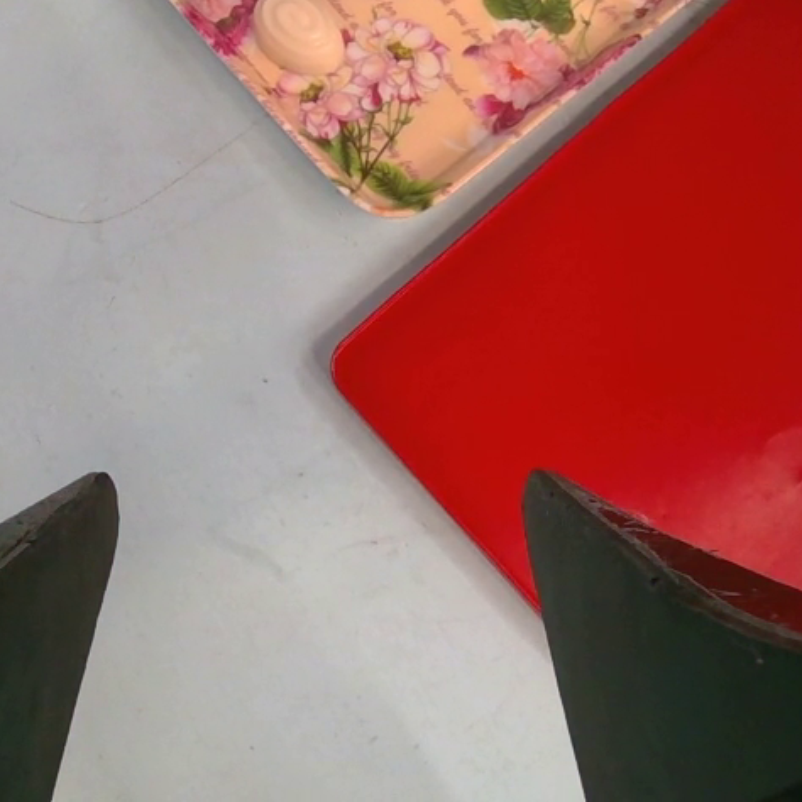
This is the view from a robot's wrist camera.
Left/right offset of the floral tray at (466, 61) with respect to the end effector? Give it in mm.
56mm to the right
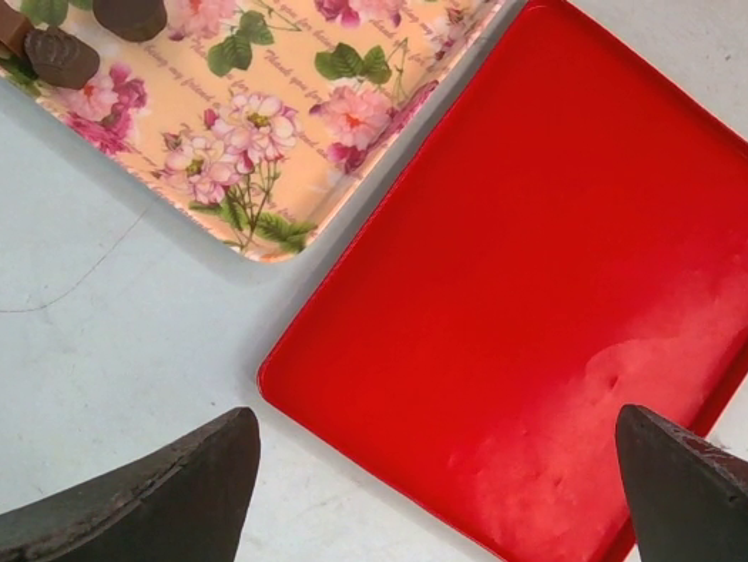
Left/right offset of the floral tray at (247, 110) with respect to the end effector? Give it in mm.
93mm to the left
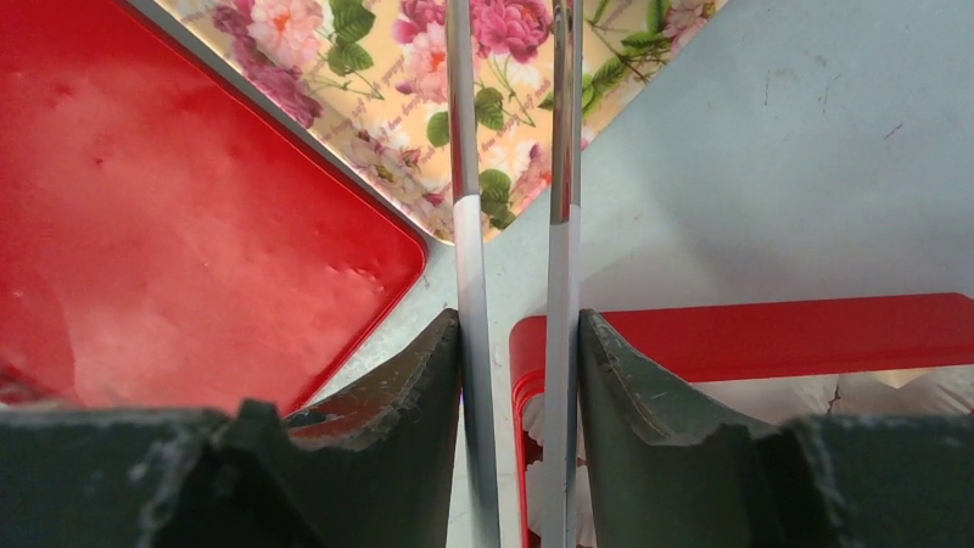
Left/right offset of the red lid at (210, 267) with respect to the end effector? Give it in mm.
148mm to the left
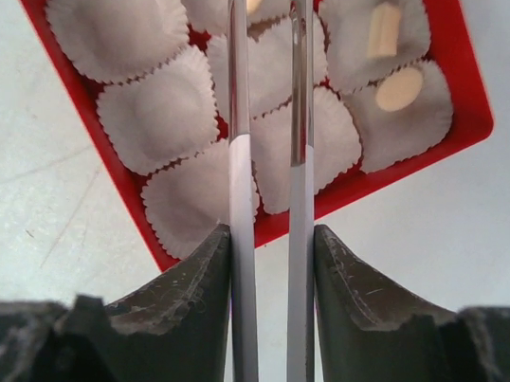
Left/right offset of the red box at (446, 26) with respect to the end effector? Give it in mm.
124mm to the right
